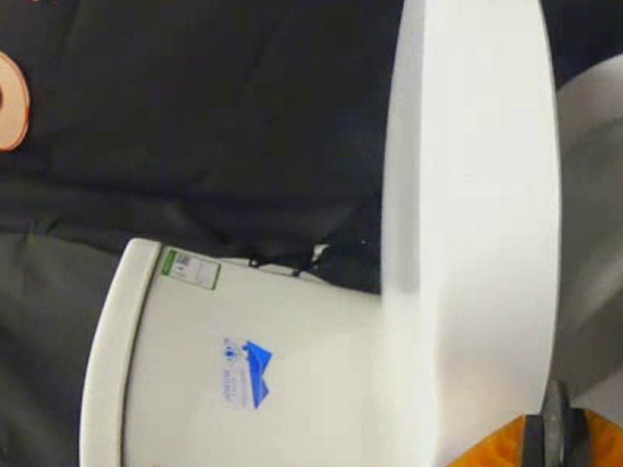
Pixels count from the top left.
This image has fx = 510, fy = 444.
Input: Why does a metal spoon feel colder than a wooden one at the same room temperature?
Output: Metal conducts heat away from your hand faster than wood does.
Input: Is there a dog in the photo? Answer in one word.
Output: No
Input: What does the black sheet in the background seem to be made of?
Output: Plastic or fabric
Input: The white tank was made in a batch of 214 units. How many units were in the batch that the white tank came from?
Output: The white tank came from a batch of 214 units.
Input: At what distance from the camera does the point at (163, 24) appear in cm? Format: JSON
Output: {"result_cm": 89}
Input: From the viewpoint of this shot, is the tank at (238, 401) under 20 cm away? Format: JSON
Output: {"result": false}
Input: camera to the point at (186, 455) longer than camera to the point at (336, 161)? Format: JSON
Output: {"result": false}
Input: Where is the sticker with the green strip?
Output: It is stuck on the white tank, near its lid.
